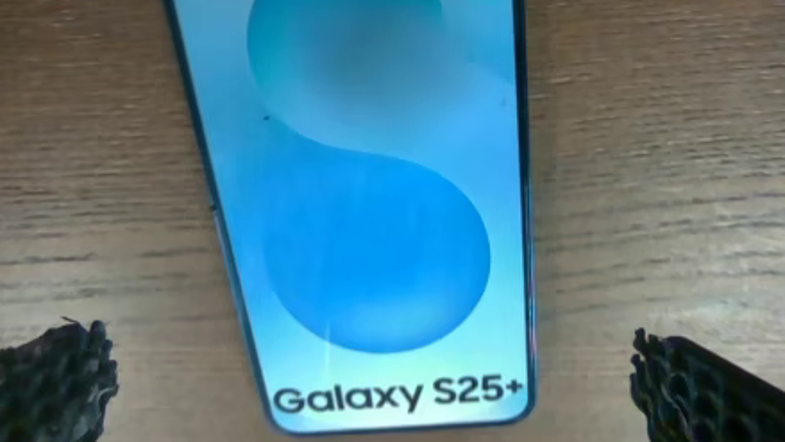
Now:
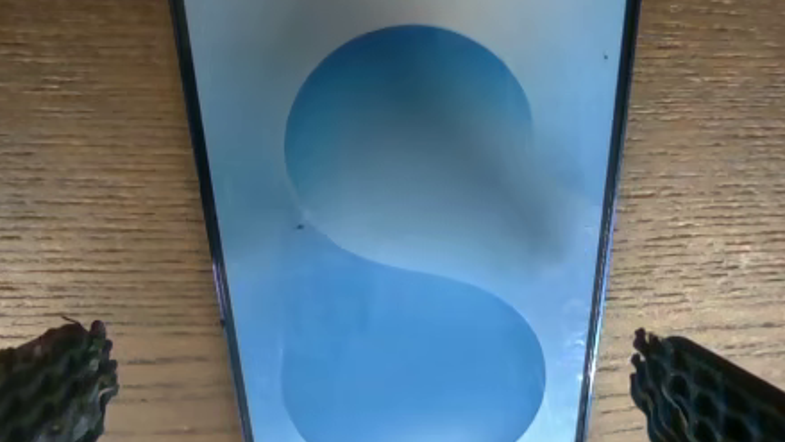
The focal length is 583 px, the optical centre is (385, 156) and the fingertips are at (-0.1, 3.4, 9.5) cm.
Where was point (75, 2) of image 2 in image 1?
out of view
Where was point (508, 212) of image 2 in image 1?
[436, 93]
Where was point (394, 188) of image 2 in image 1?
[340, 78]
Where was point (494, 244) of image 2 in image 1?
[428, 123]
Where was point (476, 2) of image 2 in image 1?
out of view
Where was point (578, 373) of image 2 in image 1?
[517, 242]
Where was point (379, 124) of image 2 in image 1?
[322, 23]
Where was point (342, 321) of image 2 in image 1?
[312, 203]
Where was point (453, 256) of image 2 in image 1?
[395, 136]
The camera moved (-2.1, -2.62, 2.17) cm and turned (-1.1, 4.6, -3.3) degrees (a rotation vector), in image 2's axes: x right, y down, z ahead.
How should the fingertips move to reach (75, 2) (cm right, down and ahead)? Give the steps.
In image 1: out of view, so can't triangulate
Depth by eye: about 10.0 cm
Right of the camera = (x - centre x) * depth / focal length = (75 - 385) * 10.0 / 583 = -5.3 cm
Down from the camera = (y - centre y) * depth / focal length = (2 - 156) * 10.0 / 583 = -2.6 cm
Offset = (right, down, depth) - fingertips = (-5.3, -2.6, 10.0) - (-0.1, 3.4, 9.5) = (-5.2, -6.0, 0.5) cm
Would closing now pinch that exact spot? no
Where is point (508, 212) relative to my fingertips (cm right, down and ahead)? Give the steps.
In image 1: (436, 93)
Lens distortion: small
Corrected for the turn = (436, 93) rotated by (1.1, -4.6, 3.3) degrees = (393, 84)
Shift in y = 84 - 212 = -128 px
Pixels from centre = 84 - 156 = -72 px
Depth = (focal length * move down - pixels from centre * move ahead) / shift = (583 * (-2.62) - (-72) * 2.17) / (-128) = (-1527.46 - (-156.24)) / (-128) = -1371.22 / (-128) = 10.7 cm
Right of the camera = (x - centre x) * depth / focal length = (508 - 385) * 10.7 / 583 = 2.3 cm
Down from the camera = (y - centre y) * depth / focal length = (212 - 156) * 10.7 / 583 = 1.0 cm
Offset = (right, down, depth) - fingertips = (2.3, 1.0, 10.7) - (-0.1, 3.4, 9.5) = (2.4, -2.4, 1.2) cm
Would closing now pinch that exact spot? no
